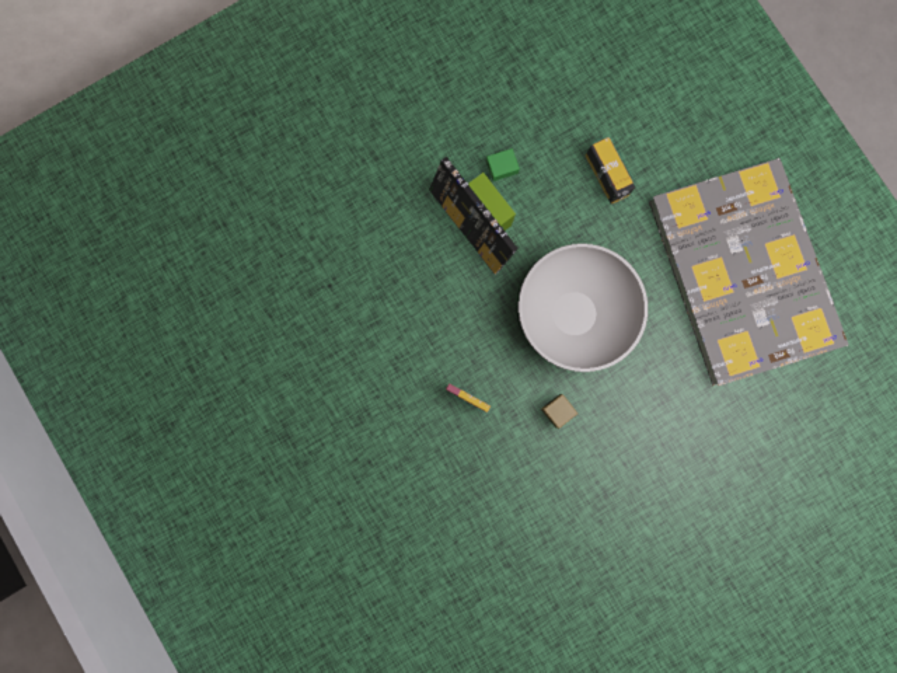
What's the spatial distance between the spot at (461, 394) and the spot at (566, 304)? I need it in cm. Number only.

17.9

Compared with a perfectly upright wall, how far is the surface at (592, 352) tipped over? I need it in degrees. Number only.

46

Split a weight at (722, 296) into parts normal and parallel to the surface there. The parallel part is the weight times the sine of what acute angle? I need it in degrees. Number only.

0

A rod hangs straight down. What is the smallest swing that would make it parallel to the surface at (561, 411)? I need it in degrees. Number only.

90

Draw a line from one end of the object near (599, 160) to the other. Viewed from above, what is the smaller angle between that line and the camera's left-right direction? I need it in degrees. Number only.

64

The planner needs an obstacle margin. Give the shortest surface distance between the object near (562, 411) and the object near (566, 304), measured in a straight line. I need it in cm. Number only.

3.4

